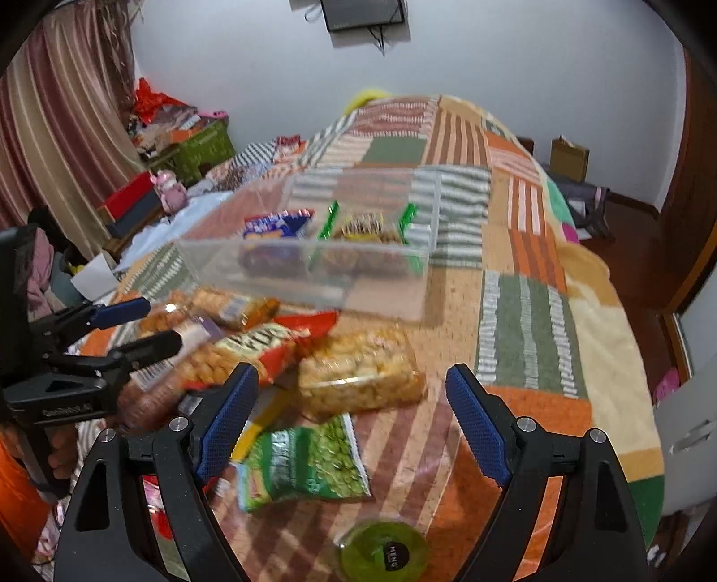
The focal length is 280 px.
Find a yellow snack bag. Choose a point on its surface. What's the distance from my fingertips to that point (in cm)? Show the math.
Where the fingertips would meet: at (353, 373), depth ≈ 12.9 cm
Yellow snack bag: at (363, 372), depth ≈ 16.0 cm
Ahead = object depth − fingertip depth = 16.0 − 12.9 = 3.1 cm
Right of the fingertips ≈ 0.6 cm
Down from the fingertips ≈ 0.8 cm
Straight-line distance = √(ahead² + right² + down²) = √(3.1² + 0.6² + 0.8²) = 3.3 cm
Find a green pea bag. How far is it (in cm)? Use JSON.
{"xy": [310, 461], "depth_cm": 13.6}
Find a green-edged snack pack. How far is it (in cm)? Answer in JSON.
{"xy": [367, 227], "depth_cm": 24.6}
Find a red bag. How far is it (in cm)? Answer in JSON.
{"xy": [265, 344], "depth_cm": 16.7}
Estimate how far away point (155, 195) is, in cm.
96.2
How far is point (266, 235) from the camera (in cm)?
28.5
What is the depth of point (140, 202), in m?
0.90
